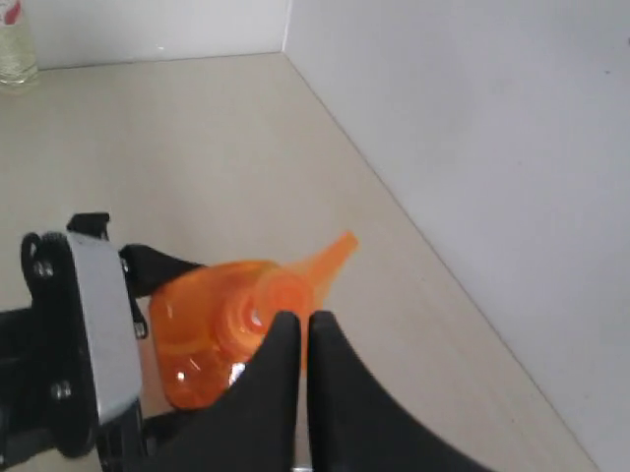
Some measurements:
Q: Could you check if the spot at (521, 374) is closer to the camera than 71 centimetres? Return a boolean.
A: True
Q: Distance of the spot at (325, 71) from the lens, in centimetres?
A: Seen from the camera, the spot at (325, 71) lies at a depth of 73.4 centimetres.
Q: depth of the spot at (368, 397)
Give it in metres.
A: The camera sees the spot at (368, 397) at a depth of 0.079 metres.
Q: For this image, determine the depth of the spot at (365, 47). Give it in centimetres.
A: The depth of the spot at (365, 47) is 63.2 centimetres.
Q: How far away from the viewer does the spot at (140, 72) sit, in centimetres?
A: The spot at (140, 72) is at a depth of 74.9 centimetres.
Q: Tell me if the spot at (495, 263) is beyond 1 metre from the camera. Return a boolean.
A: False
